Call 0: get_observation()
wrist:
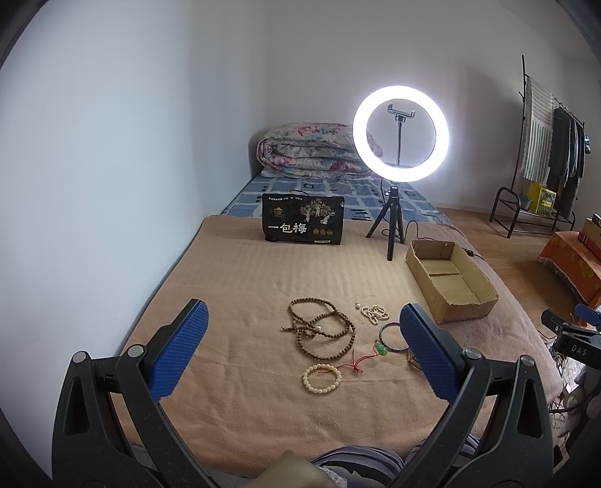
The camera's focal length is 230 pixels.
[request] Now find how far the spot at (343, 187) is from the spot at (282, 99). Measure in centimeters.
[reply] 92
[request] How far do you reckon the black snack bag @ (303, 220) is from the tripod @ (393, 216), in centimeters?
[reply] 26
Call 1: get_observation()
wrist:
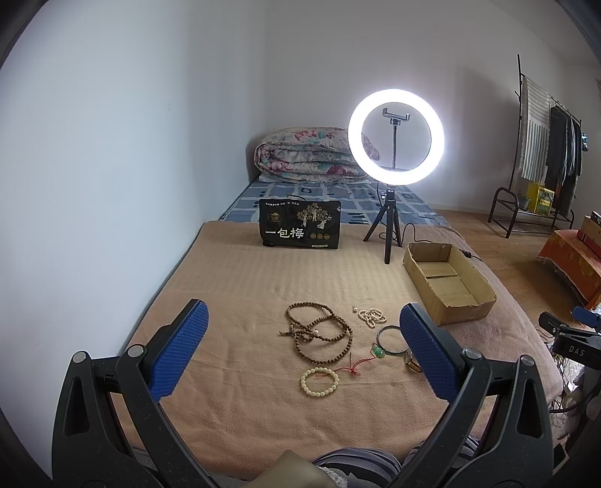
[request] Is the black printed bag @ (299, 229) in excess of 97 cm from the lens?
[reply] No
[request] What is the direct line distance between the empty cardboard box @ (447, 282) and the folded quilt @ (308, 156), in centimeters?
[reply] 104
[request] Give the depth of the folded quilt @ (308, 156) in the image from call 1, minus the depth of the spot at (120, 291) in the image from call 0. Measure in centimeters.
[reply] 94
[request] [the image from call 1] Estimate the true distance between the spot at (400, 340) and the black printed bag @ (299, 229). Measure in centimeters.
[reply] 41
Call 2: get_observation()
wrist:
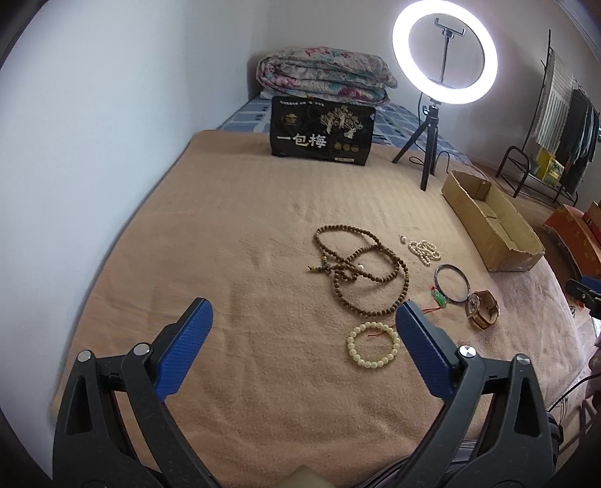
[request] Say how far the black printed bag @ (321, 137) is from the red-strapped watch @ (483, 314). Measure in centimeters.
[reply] 47
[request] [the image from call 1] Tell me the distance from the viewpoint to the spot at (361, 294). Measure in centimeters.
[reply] 51
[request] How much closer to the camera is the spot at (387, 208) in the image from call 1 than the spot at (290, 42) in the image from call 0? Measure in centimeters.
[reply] 68
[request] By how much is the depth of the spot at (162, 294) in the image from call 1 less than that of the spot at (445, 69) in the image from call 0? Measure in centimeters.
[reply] 79
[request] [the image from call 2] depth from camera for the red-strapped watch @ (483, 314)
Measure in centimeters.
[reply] 25
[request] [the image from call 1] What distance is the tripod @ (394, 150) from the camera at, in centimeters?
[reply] 54
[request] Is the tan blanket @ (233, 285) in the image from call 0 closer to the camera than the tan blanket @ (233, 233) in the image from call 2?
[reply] No
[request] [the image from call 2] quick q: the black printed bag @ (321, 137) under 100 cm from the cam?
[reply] Yes
